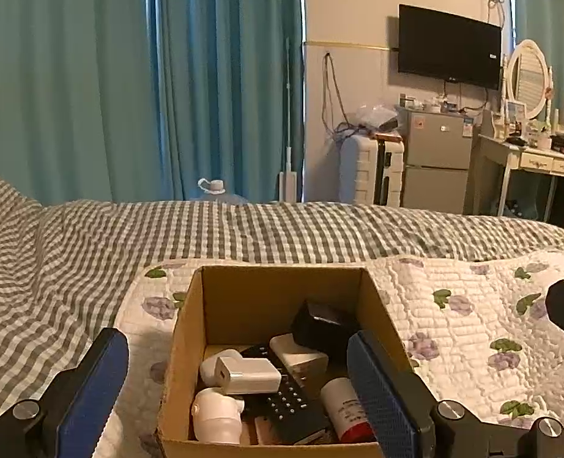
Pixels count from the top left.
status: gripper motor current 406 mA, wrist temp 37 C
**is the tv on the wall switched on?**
No, screen is dark

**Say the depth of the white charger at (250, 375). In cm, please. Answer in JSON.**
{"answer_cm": 31.5}

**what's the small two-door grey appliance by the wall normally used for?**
It's a fridge, used to keep food and drinks cold.

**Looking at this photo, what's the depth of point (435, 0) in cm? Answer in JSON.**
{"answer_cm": 189.8}

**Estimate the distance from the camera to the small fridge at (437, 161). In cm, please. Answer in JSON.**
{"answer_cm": 191.3}

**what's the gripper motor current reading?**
The gripper motor current is 406 mA.

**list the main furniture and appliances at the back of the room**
TV, fridge, dressing table, mirror

